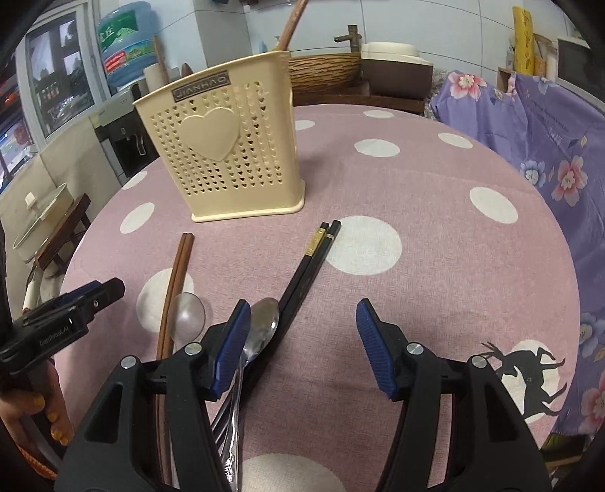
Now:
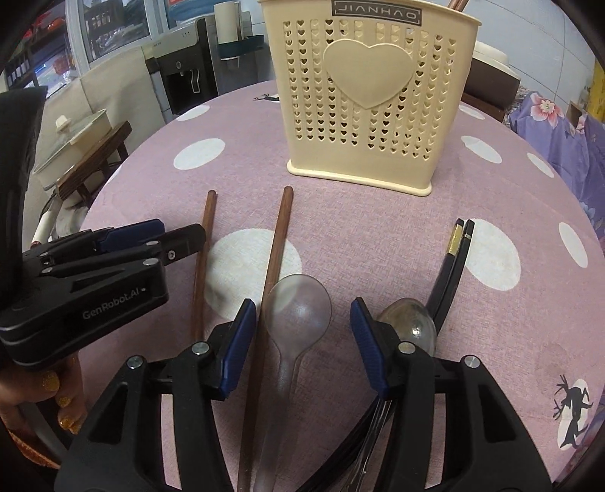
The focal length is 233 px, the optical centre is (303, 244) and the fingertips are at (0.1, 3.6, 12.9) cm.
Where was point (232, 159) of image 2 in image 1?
[157, 219]
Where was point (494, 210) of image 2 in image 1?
[373, 203]
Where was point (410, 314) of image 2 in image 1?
[271, 311]
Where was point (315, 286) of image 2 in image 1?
[195, 301]
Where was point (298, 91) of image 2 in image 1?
[175, 162]
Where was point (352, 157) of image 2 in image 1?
[229, 198]
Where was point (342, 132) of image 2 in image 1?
[214, 182]
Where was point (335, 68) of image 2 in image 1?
[189, 140]
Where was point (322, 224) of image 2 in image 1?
[209, 255]
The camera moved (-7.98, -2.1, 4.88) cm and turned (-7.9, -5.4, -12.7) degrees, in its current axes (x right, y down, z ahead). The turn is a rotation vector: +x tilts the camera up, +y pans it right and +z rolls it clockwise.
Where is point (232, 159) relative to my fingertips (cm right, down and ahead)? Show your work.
Same point in image 1: (157, 219)
Lens distortion: too large to triangulate
Depth by eye ≈ 23.0 cm
Right of the camera ≈ -7.6 cm
Down from the camera ≈ -9.0 cm
From the fingertips = (right, down, depth) - fingertips = (-7.6, -9.0, 23.0) - (0.1, 3.6, 12.9) = (-7.7, -12.6, 10.1) cm
Between the fingers? no
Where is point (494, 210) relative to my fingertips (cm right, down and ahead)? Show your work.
Same point in image 1: (373, 203)
Lens distortion: too large to triangulate
Depth by eye ≈ 16.6 cm
Right of the camera ≈ 18.4 cm
Down from the camera ≈ -3.2 cm
From the fingertips = (right, down, depth) - fingertips = (18.4, -3.2, 16.6) - (0.1, 3.6, 12.9) = (18.3, -6.8, 3.7) cm
Between the fingers? no
